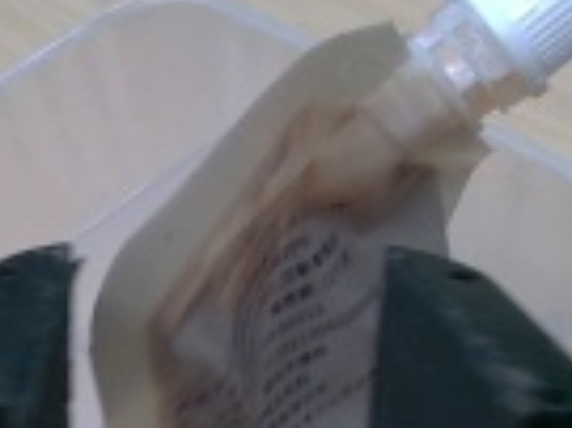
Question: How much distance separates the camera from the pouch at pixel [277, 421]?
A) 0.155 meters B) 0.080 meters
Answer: A

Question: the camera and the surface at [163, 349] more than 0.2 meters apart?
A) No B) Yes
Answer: A

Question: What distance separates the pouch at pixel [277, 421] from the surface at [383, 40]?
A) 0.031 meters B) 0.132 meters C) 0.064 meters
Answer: C

